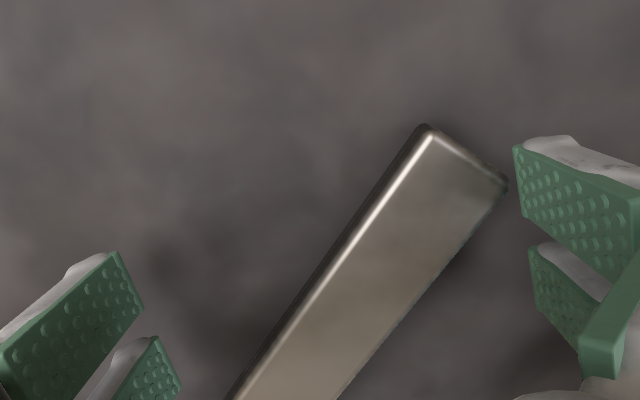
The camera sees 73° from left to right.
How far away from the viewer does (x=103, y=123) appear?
0.435 ft

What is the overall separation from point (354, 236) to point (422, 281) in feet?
0.082

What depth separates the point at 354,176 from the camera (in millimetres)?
136

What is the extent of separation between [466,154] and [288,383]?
0.304ft

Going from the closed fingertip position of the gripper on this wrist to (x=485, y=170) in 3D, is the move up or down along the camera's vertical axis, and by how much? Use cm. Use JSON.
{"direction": "up", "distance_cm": 3.1}

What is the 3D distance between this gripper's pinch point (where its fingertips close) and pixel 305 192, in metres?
0.028

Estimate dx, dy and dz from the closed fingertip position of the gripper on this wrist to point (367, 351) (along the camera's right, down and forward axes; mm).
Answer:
(13, 26, 12)

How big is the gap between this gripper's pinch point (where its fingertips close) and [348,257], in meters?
0.008

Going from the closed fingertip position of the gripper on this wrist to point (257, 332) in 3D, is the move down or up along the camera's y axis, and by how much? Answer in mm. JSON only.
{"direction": "down", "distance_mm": 25}

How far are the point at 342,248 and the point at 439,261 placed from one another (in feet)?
0.094

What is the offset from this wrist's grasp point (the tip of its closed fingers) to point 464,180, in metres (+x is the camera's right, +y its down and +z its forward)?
(0.037, -0.028, -0.008)

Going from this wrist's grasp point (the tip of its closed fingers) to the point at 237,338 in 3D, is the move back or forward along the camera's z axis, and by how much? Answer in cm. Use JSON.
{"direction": "forward", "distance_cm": 3.0}

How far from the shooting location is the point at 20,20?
124mm

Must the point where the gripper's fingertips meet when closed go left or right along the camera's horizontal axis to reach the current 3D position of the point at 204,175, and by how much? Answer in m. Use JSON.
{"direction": "left", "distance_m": 0.039}

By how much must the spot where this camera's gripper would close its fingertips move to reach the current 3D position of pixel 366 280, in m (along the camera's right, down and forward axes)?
(0.011, 0.001, 0.003)

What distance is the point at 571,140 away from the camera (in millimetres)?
103

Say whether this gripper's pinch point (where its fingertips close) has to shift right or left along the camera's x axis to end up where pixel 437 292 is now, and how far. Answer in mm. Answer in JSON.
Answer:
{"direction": "right", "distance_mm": 38}

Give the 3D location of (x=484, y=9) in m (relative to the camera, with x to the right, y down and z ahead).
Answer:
(0.045, -0.052, 0.119)

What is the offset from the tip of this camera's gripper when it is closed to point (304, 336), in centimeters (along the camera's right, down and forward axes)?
(-0.8, 2.0, 1.1)

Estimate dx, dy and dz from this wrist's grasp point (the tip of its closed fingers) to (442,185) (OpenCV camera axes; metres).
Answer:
(0.031, -0.027, -0.007)
